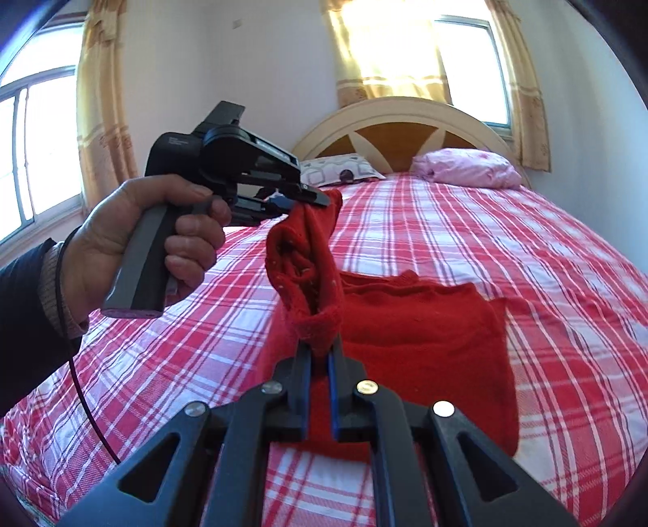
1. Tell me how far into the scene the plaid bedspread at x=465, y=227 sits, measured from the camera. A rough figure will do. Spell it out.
fifty-four centimetres
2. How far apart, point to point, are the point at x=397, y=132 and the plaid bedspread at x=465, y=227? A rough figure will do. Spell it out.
one hundred nineteen centimetres
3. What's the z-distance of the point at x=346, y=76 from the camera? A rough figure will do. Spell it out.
one hundred twenty-eight centimetres
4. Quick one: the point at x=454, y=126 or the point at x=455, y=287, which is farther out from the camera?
the point at x=454, y=126
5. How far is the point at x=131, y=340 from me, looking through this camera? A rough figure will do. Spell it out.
thirty-two centimetres
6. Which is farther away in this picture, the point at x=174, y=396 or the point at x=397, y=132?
the point at x=397, y=132
